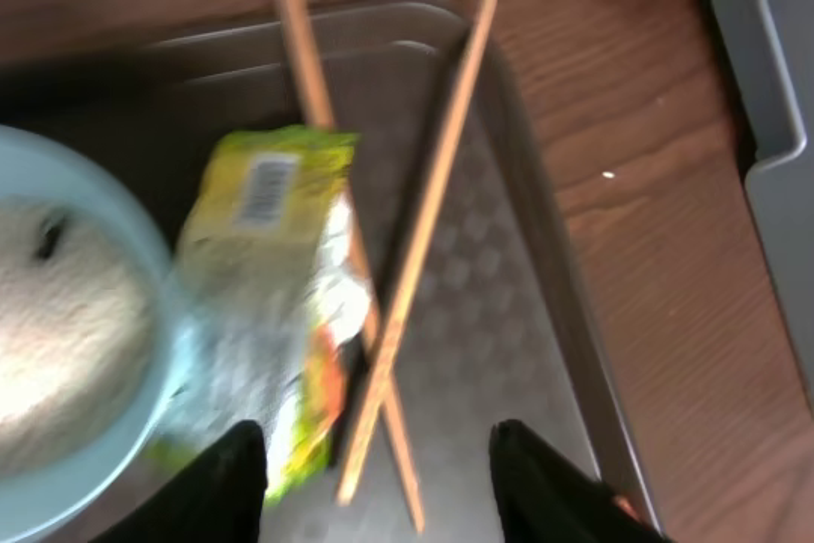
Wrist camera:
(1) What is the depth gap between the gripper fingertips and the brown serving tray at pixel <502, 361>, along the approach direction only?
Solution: 0.118m
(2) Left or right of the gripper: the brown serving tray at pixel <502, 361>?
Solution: right
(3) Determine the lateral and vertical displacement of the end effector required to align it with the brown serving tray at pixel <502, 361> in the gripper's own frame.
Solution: 0.058m right and 0.067m down
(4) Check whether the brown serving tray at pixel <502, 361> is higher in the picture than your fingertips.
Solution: yes
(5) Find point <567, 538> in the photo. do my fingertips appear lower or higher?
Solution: higher
